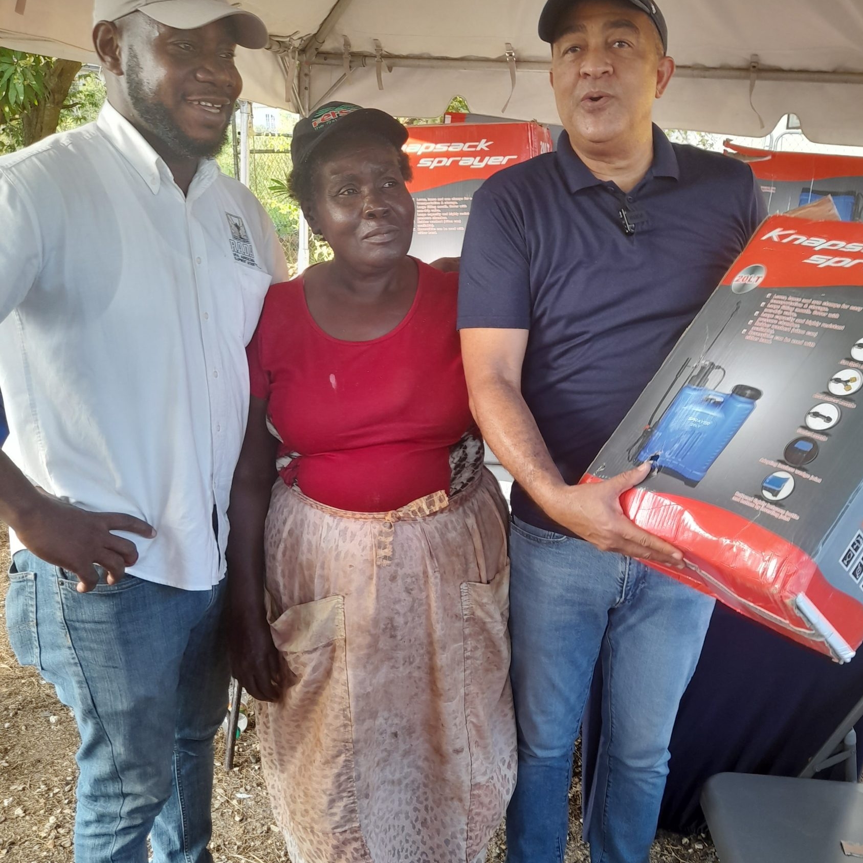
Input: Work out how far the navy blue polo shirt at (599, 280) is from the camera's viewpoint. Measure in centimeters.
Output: 144.6 centimeters
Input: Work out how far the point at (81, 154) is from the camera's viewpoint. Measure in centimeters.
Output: 135.7 centimeters
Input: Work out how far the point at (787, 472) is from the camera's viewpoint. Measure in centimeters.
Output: 111.4 centimeters
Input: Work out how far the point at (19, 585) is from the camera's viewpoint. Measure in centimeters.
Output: 138.4 centimeters
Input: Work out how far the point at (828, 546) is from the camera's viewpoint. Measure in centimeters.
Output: 106.6 centimeters
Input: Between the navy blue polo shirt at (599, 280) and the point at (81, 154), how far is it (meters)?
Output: 0.731 meters
